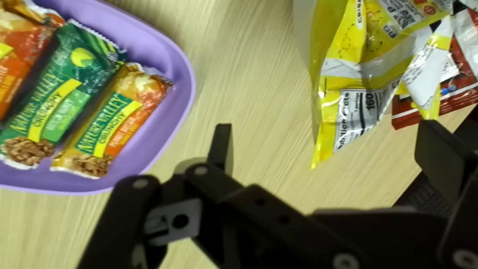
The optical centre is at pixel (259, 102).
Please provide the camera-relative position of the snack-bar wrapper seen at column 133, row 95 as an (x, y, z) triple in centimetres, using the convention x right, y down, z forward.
(-10.4, -0.5, 28.2)
